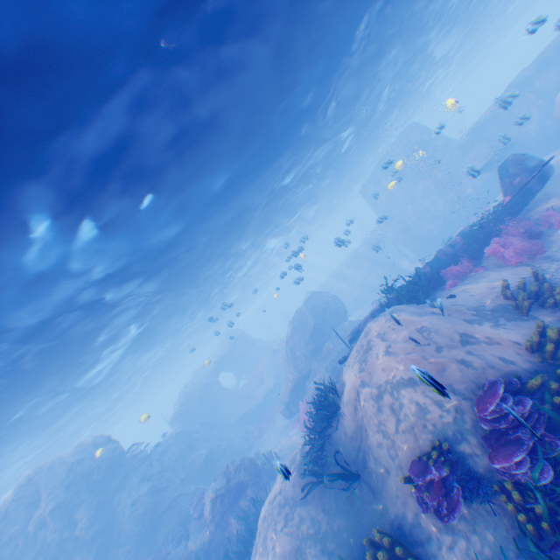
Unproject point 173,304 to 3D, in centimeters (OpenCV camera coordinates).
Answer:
(-817, 185, 2152)

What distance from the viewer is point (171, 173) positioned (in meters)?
10.3

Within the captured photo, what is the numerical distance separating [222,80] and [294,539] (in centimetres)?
1417

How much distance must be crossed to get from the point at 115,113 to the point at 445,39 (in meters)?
27.5

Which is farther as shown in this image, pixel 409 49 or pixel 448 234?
pixel 448 234

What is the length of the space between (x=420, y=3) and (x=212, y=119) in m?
14.0

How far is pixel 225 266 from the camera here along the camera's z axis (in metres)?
24.2

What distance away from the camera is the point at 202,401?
28328mm

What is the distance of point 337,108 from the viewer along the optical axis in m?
16.7

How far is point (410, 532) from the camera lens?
19.9 ft

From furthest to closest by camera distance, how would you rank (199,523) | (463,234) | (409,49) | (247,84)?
(409,49) → (199,523) → (463,234) → (247,84)

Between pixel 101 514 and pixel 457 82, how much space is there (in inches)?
2427

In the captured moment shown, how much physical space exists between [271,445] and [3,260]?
1882 cm

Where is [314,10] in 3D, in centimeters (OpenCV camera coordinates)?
(116, -909, 943)

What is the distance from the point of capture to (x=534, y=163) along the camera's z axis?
1152 cm

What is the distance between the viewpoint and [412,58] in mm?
19844

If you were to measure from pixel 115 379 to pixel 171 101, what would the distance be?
82.2 feet

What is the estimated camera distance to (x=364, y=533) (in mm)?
6871

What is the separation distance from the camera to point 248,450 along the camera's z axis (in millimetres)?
21875

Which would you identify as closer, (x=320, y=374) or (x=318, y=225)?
(x=320, y=374)

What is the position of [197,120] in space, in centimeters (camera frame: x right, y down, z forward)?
(-273, -528, 925)

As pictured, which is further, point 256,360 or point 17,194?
point 256,360

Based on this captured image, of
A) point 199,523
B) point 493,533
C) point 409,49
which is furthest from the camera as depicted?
point 409,49
